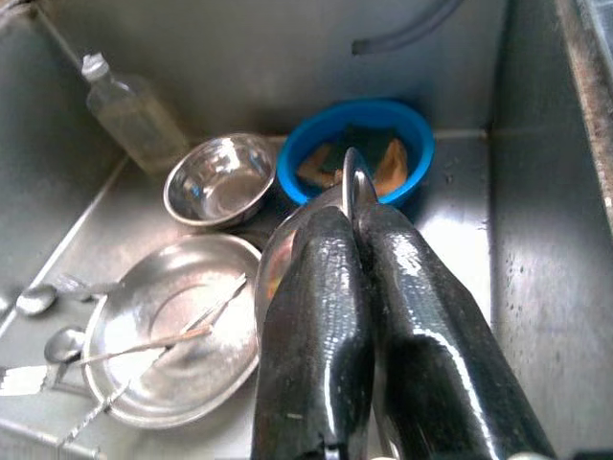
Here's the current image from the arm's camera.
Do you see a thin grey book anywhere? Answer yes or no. No
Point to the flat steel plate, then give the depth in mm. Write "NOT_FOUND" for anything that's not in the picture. column 161, row 332, 393 millimetres
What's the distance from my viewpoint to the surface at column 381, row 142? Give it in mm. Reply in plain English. The photo places the surface at column 381, row 142 at a depth of 411 millimetres.
